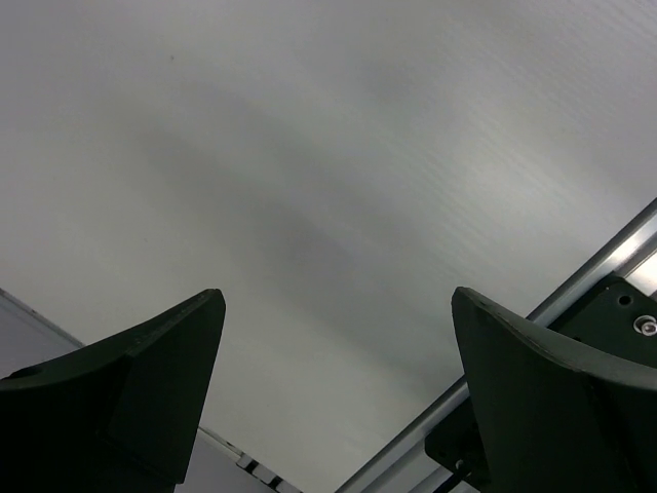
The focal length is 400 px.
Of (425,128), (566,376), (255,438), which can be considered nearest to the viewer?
(566,376)

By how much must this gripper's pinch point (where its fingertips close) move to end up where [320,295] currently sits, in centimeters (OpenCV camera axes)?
(-1.1, 1.7, 15.6)

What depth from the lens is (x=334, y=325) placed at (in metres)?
0.312

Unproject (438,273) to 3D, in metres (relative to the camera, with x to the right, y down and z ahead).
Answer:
(0.074, 0.019, 0.282)

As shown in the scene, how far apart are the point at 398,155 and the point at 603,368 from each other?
0.203 meters

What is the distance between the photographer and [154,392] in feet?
0.311

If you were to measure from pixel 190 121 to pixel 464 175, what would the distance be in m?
0.189

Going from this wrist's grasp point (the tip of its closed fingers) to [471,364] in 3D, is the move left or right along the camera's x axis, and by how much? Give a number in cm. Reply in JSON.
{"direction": "right", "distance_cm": 4.3}

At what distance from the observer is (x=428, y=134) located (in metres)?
0.252

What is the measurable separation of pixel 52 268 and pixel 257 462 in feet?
0.870

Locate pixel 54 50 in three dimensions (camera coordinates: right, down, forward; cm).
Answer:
(-19.5, -13.7, 27.7)

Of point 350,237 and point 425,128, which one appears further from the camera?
point 350,237

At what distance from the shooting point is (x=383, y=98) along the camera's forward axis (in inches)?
9.82

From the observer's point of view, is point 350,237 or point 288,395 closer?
point 350,237

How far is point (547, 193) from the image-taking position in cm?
25.1

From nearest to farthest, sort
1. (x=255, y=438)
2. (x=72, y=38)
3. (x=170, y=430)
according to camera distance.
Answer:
1. (x=170, y=430)
2. (x=72, y=38)
3. (x=255, y=438)

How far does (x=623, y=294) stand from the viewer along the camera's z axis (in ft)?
0.854

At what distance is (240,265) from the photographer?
0.309 meters

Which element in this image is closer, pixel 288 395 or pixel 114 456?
pixel 114 456

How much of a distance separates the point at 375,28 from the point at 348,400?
0.276 m

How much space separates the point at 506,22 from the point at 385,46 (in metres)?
0.069

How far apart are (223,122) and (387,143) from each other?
113mm

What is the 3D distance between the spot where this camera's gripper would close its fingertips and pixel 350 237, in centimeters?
13.9

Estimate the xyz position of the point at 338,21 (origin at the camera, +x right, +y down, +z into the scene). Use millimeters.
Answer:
(3, -136, 239)

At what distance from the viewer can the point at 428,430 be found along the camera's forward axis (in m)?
0.330

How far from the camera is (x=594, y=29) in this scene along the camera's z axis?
21.7cm

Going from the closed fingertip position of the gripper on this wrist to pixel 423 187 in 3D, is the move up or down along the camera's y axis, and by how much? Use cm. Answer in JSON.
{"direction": "up", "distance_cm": 5.8}
